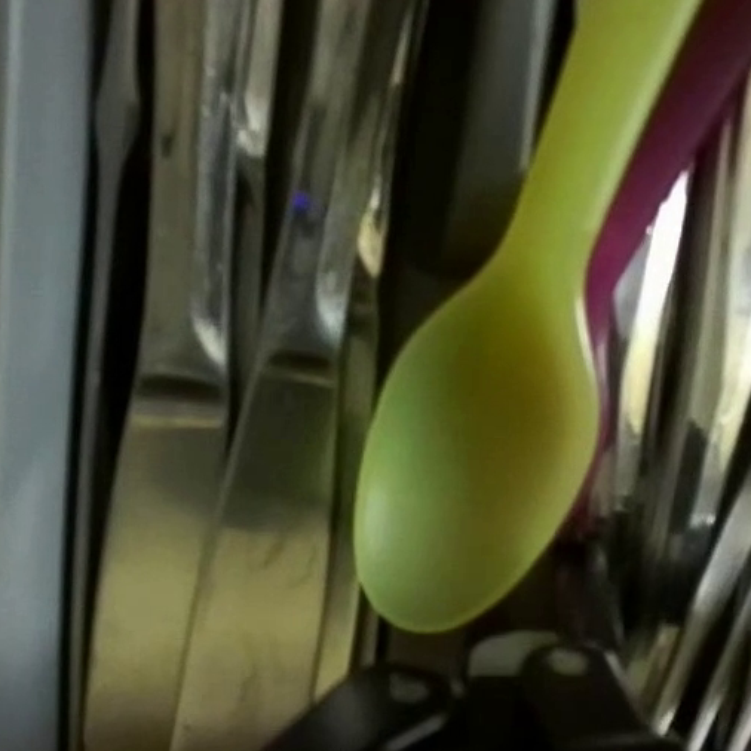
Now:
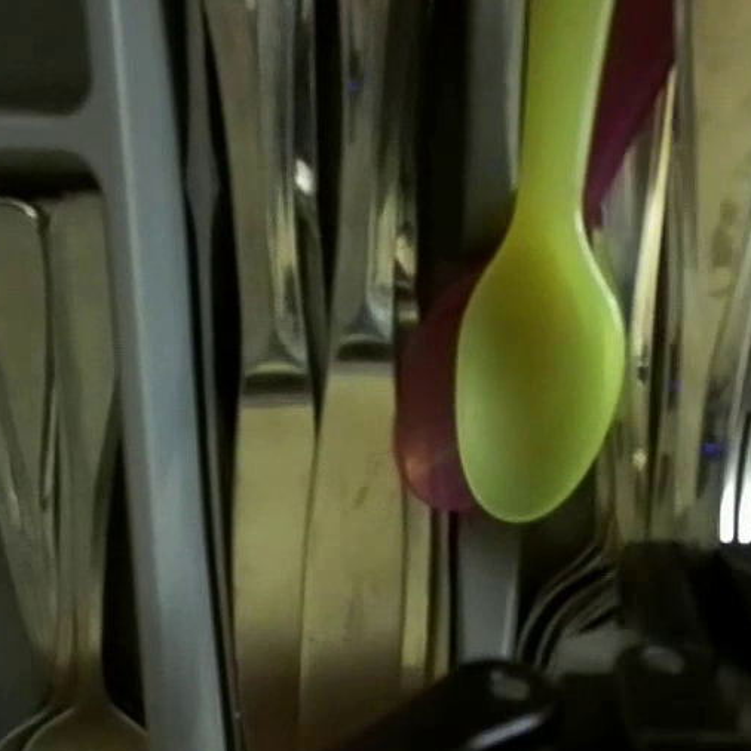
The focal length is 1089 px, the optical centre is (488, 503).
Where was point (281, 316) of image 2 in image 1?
[198, 306]
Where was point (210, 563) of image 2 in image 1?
[63, 615]
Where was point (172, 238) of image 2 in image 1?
[67, 179]
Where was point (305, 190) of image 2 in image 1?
[250, 150]
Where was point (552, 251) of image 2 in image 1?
[563, 261]
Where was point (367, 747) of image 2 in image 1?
on the gripper
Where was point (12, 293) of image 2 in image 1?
out of view
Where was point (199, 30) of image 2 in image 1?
out of view
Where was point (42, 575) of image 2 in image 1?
out of view
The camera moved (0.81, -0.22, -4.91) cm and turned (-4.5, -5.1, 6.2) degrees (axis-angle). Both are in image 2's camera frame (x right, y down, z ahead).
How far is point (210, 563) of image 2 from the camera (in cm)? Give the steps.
Same point in image 1: (63, 615)
Lens distortion: small
Corrected for the turn = (63, 615) rotated by (4.5, 5.1, -6.2) degrees = (183, 566)
Shift in x = 183 - 210 = -27 px
Pixels from centre = 183 - 488 = -305 px
Depth = (focal length * move right - pixels from centre * move ahead) / shift = (1089 * 0.81 - (-305) * (-4.91)) / (-27) = (882.09 - 1497.55) / (-27) = -615.46 / (-27) = 22.8 cm
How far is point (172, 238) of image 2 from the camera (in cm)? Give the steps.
Same point in image 1: (67, 179)
Lens distortion: small
Corrected for the turn = (67, 179) rotated by (4.5, 5.1, -6.2) degrees = (130, 138)
Shift in y = 138 - 238 = -100 px
Pixels from centre = 138 - 503 = -365 px
Depth = (focal length * move down - pixels from centre * move ahead) / shift = (1089 * (-0.22) - (-365) * (-4.91)) / (-100) = (-239.58 - 1792.15) / (-100) = -2031.73 / (-100) = 20.3 cm
